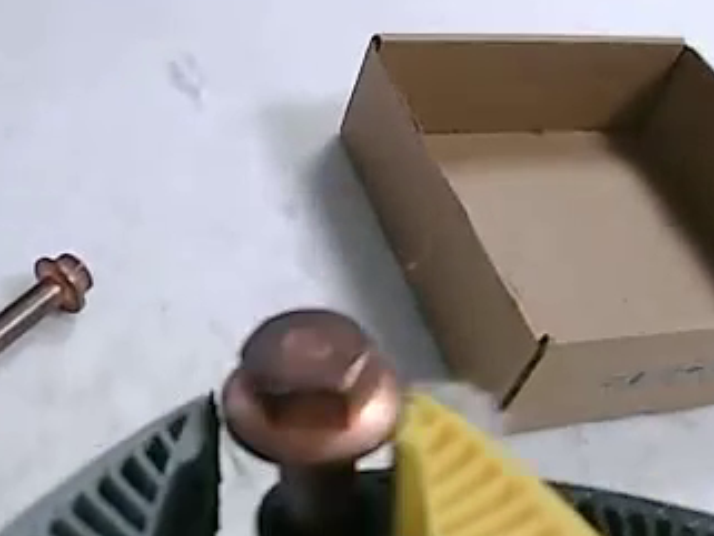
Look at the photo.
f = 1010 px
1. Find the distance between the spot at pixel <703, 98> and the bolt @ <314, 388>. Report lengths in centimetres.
32.7
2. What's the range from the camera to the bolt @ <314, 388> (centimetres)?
11.6
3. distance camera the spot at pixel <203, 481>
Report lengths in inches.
4.8
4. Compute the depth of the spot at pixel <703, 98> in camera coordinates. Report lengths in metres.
0.402
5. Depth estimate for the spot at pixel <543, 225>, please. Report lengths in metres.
0.371
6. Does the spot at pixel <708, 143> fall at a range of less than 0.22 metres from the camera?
no
